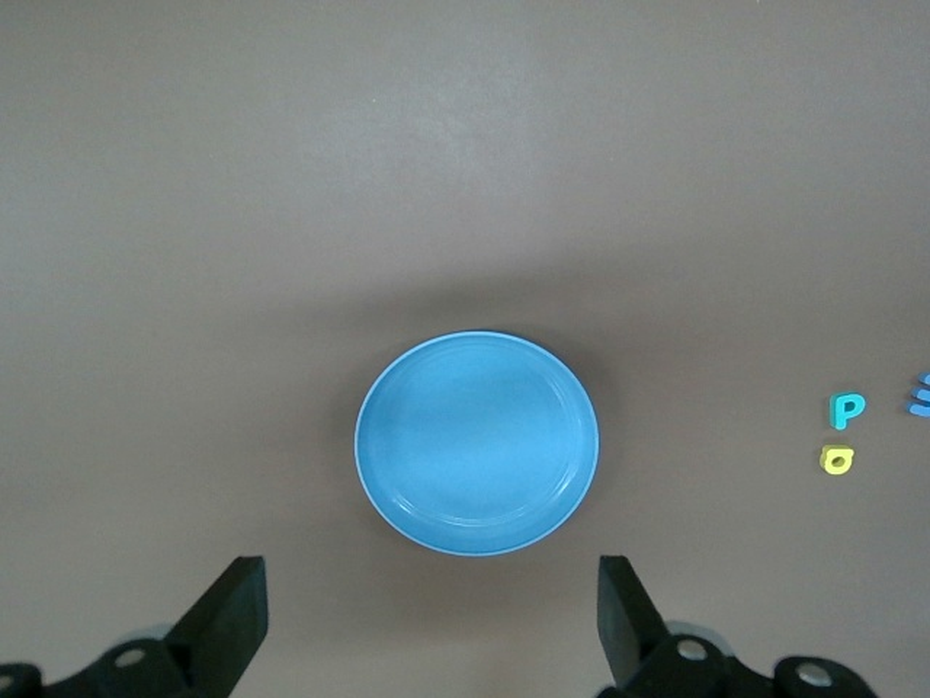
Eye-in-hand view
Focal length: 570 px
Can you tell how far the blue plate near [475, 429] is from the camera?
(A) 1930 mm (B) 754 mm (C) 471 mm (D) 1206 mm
(C)
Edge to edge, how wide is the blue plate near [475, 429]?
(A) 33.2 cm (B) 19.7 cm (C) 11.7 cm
(B)
